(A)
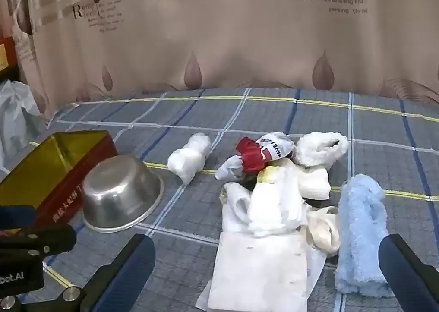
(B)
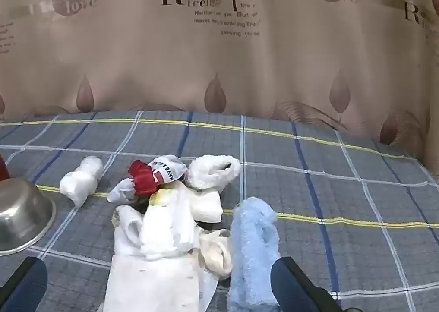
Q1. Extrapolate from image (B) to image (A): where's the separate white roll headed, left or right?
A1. right

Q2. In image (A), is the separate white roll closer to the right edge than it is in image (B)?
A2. yes

